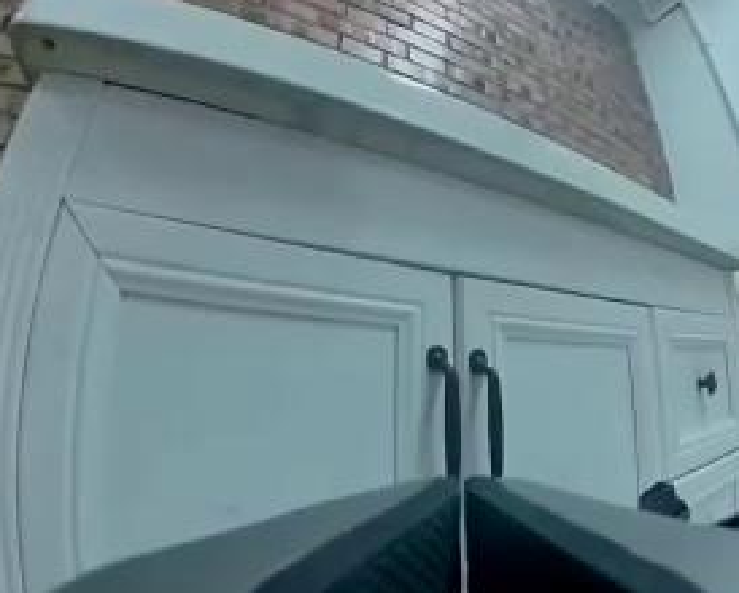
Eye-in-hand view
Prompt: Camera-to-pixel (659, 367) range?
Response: 16.5 inches.

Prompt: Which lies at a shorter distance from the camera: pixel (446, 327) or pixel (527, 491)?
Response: Pixel (527, 491).

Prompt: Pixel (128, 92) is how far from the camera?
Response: 10.4 inches.

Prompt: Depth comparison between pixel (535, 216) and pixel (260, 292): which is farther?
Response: Pixel (535, 216).

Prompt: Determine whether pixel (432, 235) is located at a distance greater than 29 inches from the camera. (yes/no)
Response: No.

